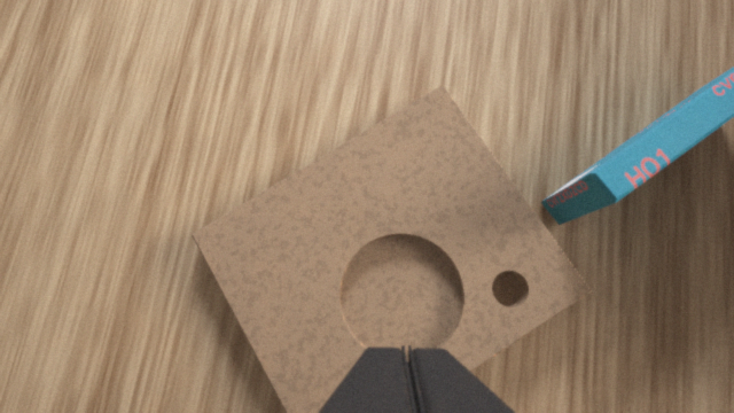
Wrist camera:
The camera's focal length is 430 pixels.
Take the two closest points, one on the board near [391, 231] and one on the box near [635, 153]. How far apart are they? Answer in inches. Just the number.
0.3
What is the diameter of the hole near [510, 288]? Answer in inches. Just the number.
0.4
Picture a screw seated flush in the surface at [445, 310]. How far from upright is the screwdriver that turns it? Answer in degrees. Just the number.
0
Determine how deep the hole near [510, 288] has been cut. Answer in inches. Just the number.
0.3
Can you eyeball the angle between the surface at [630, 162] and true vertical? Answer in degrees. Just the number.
90
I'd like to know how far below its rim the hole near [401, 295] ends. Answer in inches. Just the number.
0.2
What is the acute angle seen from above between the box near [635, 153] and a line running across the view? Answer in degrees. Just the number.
35
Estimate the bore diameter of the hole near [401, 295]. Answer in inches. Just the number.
1.4
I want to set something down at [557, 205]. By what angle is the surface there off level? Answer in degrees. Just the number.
90
